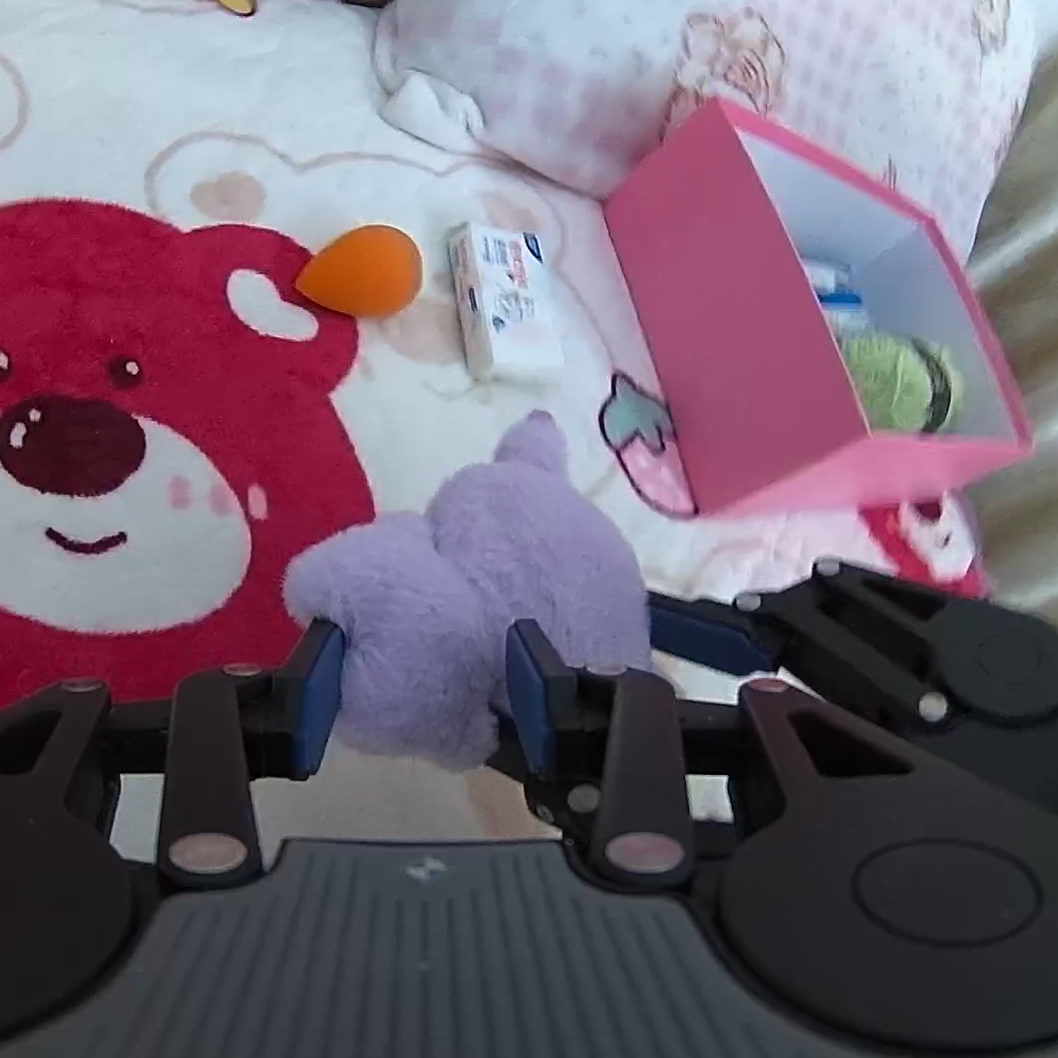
**First claim: the purple plush toy is not nearer the camera than the orange sponge. Second claim: the orange sponge is not nearer the camera than the purple plush toy. Which is accurate, the first claim or the second claim?
(a) the first claim
(b) the second claim**
(b)

**If the items were numbered upward starting from the bottom of the picture, which of the orange sponge or the purple plush toy gets the smaller number?
(a) the orange sponge
(b) the purple plush toy**
(b)

**When handing tools across in bottom-to-top image order, which of the orange sponge or the purple plush toy passes over first?
(a) the purple plush toy
(b) the orange sponge**
(a)

**If the purple plush toy and the orange sponge were towed in a line straight toward the camera, would the orange sponge be in front?
(a) yes
(b) no**
(b)

**Suppose the lens faces south horizontally: is the orange sponge more to the west or east of the image centre?
(a) west
(b) east**
(b)

